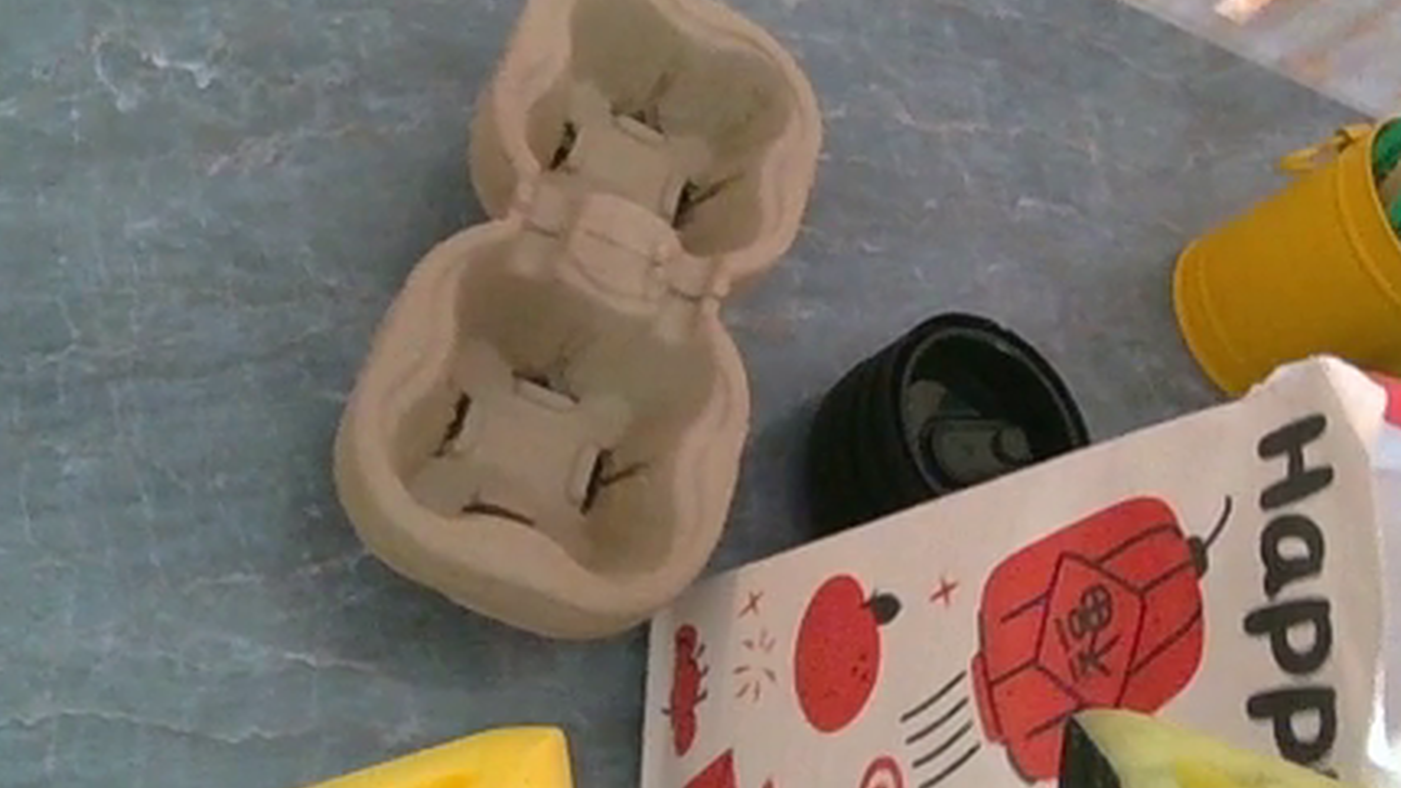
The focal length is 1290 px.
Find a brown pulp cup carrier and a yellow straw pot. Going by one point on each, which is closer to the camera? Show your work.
Brown pulp cup carrier: at (539, 444), depth: about 38.7 cm
Yellow straw pot: at (1308, 275), depth: about 54.1 cm
Comparison: 38.7 < 54.1
Answer: brown pulp cup carrier
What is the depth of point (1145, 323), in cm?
58.5
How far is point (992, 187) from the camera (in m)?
0.57
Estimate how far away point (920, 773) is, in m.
0.26
